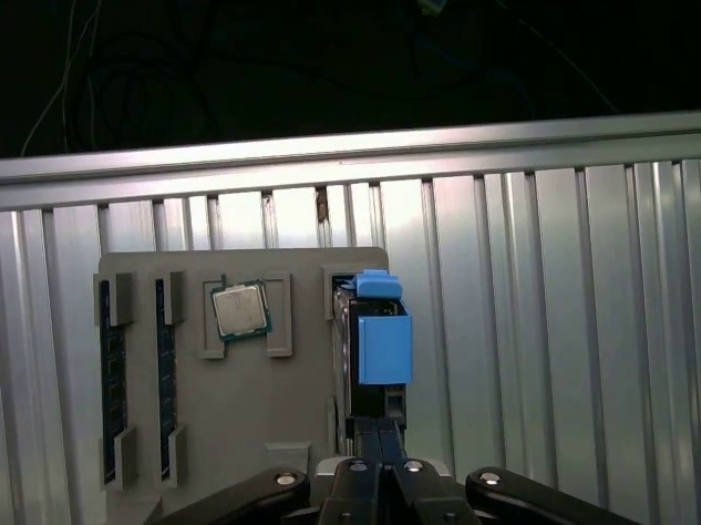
The grey tray at (286,400) sits deeper in the scene than the disk at (383,350), by 15.1 cm.
Measured from the camera, the spot at (62,273) is 31.7 cm away.
Comparing the spot at (59,111) and the chip at (241,311), the smaller distance from the camera belongs to the chip at (241,311).
The distance between the lens and the spot at (296,207) is 32.6 cm.
Of the spot at (204,246) and the spot at (454,39), the one nearer the lens is the spot at (204,246).
Along the camera's viewing axis, the spot at (655,286) is 33.7 cm out.
As far as I can tell, the spot at (677,148) is 33.6 cm from the camera.
